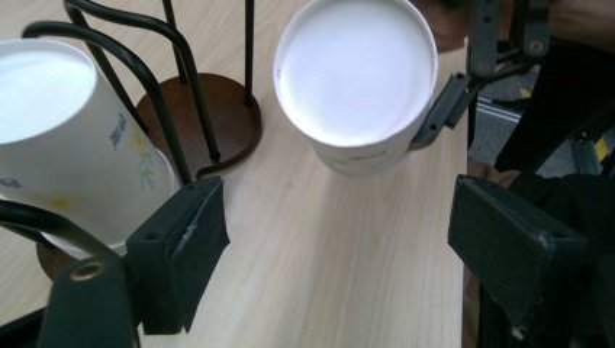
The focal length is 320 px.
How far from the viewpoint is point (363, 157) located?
0.12m

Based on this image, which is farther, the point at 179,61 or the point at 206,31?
the point at 206,31

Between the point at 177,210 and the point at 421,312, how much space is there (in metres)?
0.20

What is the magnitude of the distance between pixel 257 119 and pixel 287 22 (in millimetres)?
167

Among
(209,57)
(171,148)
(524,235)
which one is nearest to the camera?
(524,235)

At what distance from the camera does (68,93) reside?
11.6cm

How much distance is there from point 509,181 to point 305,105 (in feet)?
1.15

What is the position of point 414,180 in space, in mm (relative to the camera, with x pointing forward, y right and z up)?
(279, 94, -6)

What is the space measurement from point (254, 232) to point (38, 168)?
0.471 feet

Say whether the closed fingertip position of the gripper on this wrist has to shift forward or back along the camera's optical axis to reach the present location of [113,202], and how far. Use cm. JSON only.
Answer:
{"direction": "forward", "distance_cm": 3.0}

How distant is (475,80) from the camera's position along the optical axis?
5.92 inches

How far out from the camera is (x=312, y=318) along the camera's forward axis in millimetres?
209

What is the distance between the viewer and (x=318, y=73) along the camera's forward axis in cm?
10.9

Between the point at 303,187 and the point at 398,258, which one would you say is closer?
the point at 398,258

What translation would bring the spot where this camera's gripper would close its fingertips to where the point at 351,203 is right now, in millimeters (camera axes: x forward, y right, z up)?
(145, 26, -17)

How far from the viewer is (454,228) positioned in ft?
0.31

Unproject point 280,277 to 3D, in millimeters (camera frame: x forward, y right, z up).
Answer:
(221, -19, -73)

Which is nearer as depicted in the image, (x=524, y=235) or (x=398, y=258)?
(x=524, y=235)

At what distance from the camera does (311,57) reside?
0.359 feet

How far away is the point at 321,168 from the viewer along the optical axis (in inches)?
10.73

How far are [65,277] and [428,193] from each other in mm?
262

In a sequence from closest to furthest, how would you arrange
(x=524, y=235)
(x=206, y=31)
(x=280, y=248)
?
(x=524, y=235) → (x=280, y=248) → (x=206, y=31)

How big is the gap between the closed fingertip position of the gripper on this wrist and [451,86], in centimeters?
8.4

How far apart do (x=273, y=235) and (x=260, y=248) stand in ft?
0.04

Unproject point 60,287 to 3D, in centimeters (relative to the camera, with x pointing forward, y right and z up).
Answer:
(5.6, -4.4, -2.0)

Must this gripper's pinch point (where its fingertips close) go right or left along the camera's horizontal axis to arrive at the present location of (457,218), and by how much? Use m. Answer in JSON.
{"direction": "right", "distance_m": 0.034}

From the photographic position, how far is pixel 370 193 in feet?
0.87
